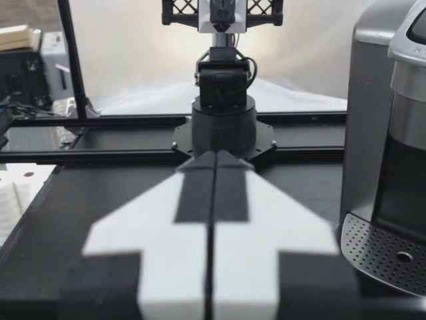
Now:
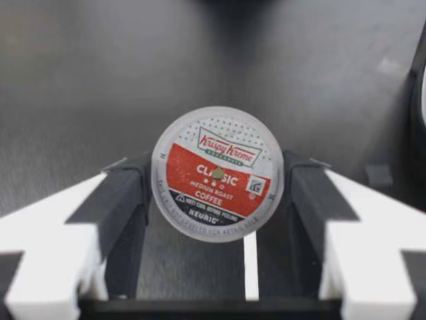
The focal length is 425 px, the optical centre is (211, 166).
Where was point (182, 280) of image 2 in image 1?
out of view
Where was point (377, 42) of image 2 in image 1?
[318, 206]
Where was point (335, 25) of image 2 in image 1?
[290, 195]
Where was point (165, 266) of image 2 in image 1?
out of view
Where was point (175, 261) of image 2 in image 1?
out of view
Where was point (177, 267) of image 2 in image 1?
out of view
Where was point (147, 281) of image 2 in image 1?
out of view
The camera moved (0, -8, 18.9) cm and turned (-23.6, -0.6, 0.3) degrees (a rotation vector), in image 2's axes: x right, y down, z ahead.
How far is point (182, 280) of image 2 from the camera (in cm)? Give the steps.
Same point in image 1: out of view, so can't triangulate
Depth ≈ 29.8 cm
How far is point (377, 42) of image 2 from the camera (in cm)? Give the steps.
Same point in image 1: (318, 206)
Lens distortion: small
Without the rotation = (318, 206) rotated by (23.6, 0.6, -0.3) degrees = (328, 25)
Shift in x = 328 - 377 = -49 px
Pixels from centre = 328 - 211 = 117 px
Depth = (focal length · move right - pixels from centre · move ahead) / shift = (425 · 0 - 117 · 18.9) / (-49) = (0 - 2211.3) / (-49) = -2211.3 / (-49) = 45.1 cm
